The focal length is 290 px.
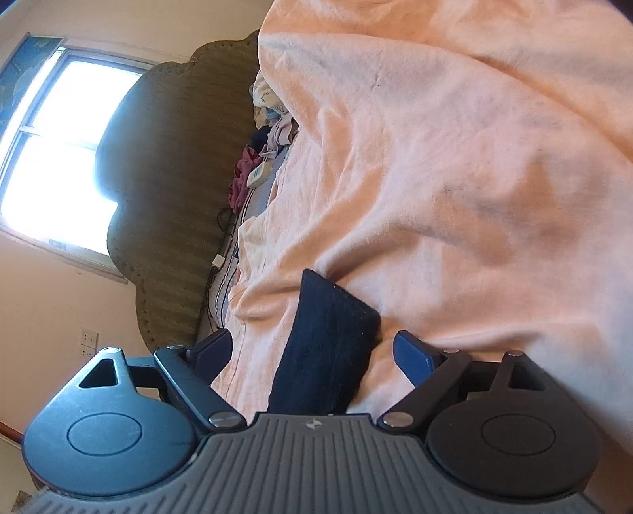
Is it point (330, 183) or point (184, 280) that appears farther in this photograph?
point (184, 280)

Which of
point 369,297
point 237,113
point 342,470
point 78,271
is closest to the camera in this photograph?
point 342,470

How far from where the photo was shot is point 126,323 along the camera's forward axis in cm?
113.9

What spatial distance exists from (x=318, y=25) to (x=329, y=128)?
119 millimetres

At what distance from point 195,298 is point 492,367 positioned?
1.31 m

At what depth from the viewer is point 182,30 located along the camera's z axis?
3.807 feet

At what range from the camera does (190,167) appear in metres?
1.22

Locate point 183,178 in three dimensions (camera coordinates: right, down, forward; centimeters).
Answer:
(-59.2, -39.4, 120.5)

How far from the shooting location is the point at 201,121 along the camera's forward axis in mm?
1223

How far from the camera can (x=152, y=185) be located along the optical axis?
1.15m

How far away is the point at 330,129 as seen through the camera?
23.7 centimetres

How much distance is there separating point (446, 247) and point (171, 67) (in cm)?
164.8

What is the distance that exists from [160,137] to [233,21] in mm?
918

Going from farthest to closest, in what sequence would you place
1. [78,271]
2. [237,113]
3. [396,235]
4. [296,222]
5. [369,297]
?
[237,113], [78,271], [296,222], [369,297], [396,235]

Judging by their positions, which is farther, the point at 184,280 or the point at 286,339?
the point at 184,280

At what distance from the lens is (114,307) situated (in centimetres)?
112.3

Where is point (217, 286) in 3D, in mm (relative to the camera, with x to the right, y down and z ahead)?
(-345, 78, 1011)

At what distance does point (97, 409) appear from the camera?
0.05m

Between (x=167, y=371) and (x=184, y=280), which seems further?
(x=184, y=280)

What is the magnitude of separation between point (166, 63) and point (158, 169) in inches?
24.80

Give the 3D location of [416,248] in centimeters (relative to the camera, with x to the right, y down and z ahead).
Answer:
(4.6, -0.7, 12.7)

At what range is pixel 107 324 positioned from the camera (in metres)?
1.10

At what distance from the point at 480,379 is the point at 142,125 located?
4.969 ft
